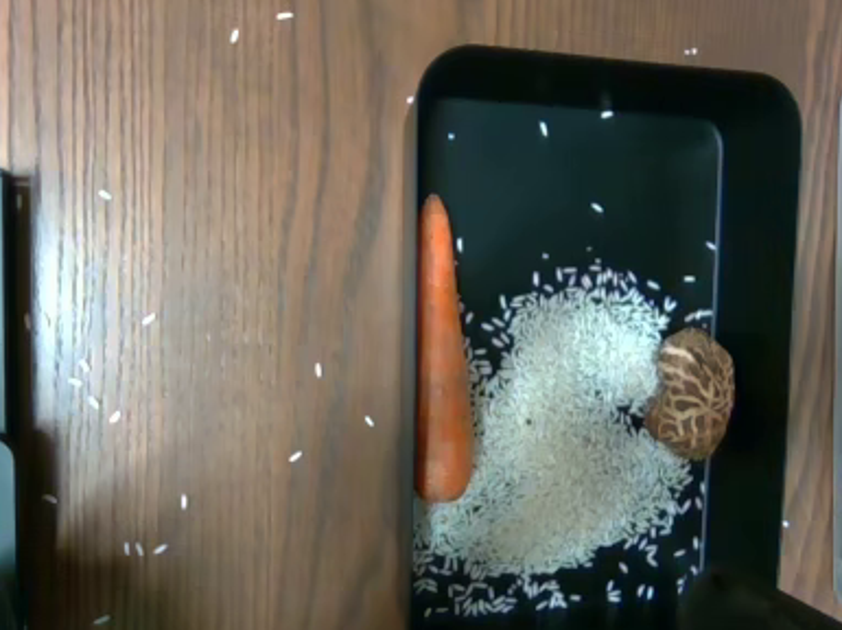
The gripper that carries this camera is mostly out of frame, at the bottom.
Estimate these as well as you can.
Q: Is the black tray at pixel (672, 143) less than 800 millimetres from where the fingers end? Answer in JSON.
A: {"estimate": true}
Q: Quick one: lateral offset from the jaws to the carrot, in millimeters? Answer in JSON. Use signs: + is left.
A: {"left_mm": -41}
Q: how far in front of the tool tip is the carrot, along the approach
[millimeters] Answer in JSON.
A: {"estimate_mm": 205}
